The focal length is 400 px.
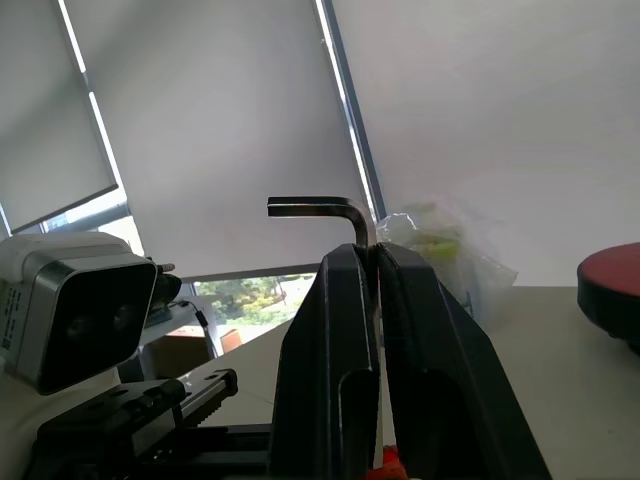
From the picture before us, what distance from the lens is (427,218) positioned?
1.970ft

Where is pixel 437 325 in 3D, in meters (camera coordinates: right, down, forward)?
(0.020, 0.014, 0.065)

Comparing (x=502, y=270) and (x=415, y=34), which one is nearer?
(x=502, y=270)

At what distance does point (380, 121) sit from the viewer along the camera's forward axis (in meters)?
0.831

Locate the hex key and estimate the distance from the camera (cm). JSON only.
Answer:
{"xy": [311, 208], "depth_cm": 10.8}

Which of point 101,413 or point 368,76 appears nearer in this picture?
point 101,413

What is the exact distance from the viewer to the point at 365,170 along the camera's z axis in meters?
0.883

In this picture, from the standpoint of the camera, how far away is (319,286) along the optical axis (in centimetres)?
7.8

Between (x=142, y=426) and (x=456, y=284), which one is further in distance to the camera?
(x=456, y=284)

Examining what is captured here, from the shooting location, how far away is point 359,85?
836mm

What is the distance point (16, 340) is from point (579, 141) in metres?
0.727

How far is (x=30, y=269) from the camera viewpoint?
4.27 inches

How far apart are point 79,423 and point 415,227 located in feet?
1.705

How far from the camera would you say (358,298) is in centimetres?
7.1

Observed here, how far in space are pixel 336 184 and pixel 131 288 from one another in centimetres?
83.9

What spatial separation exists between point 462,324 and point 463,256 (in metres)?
0.467

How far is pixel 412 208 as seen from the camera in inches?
25.31

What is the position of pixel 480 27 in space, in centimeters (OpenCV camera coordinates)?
(27.5, -35.4, 65.2)
